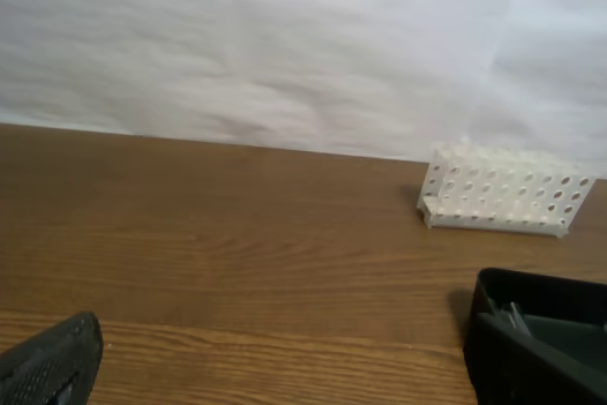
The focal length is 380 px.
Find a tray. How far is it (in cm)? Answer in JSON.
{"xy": [566, 335], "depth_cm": 32.9}
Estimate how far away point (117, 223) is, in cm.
42.0
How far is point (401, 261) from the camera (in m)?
0.405
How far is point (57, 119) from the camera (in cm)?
62.9
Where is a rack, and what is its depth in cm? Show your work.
Pixel: (506, 192)
Edge pixels: (423, 182), (586, 195)
Apparent size = √((586 − 423)² + (195 − 182)²) = 164 px
Actual size ≈ 19.4 cm
Depth = focal length × actual size / apparent size = 380 × 19.4 / 164 = 45.0 cm
